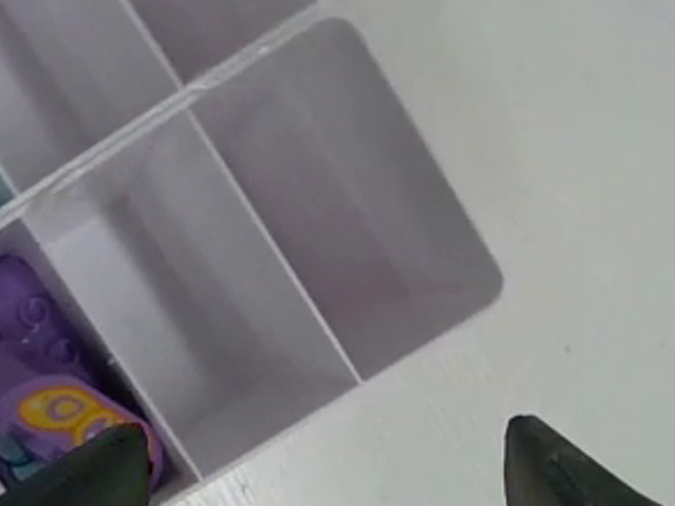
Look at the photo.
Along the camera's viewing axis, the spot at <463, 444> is 39.8 centimeters out.
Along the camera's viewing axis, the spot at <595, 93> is 45.2 centimeters out.
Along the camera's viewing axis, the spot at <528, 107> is 43.7 centimeters out.
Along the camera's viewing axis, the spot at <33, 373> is 25.1 centimeters out.
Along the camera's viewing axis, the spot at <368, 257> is 31.7 centimeters out.
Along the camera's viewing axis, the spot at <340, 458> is 37.6 centimeters out.
